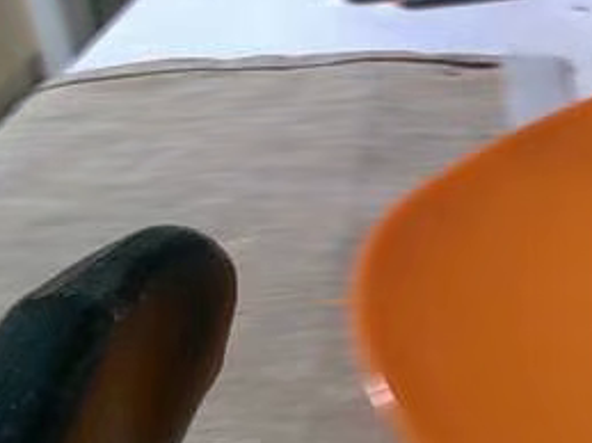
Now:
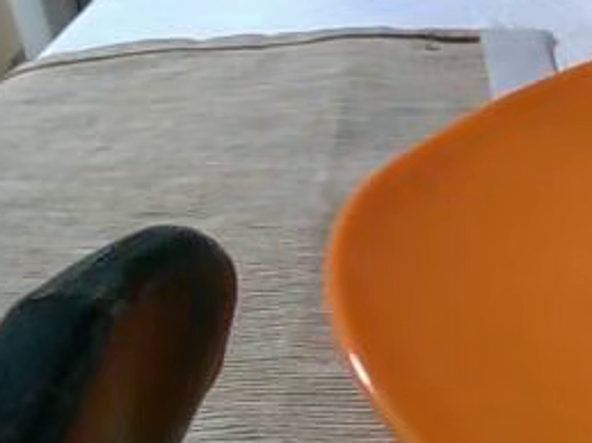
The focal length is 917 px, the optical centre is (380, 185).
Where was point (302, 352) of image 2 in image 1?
[327, 376]
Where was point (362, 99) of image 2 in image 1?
[383, 123]
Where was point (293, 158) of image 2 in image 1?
[316, 181]
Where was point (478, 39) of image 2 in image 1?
[498, 66]
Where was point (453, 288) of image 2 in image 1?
[472, 317]
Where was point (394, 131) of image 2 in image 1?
[414, 156]
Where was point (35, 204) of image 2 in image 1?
[66, 222]
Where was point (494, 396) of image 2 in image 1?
[511, 424]
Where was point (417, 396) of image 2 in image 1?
[438, 424]
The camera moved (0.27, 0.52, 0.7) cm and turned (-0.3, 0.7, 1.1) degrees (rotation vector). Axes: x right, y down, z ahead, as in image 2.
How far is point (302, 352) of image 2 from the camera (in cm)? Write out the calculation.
Match in image 1: (327, 376)
Lens distortion: small
Without the rotation = (327, 376) rotated by (0.3, -0.7, -1.1) degrees = (319, 372)
Parallax in y = 372 − 352 = 20 px
Pixels from centre = 372 − 185 = 187 px
Depth = (focal length × move down − pixels from centre × move ahead) / parallax = (917 × 0.52 − 187 × 0.7) / 20 = (476.84 − 130.9) / 20 = 345.94 / 20 = 17.3 cm
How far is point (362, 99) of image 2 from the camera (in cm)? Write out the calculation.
Match in image 1: (383, 123)
Lens distortion: small
Without the rotation = (383, 123) rotated by (0.3, -0.7, -1.1) degrees = (371, 118)
Parallax in y = 118 − 99 = 19 px
Pixels from centre = 118 − 185 = -67 px
Depth = (focal length × move down − pixels from centre × move ahead) / parallax = (917 × 0.52 − (-67) × 0.7) / 19 = (476.84 − (-46.9)) / 19 = 523.74 / 19 = 27.6 cm
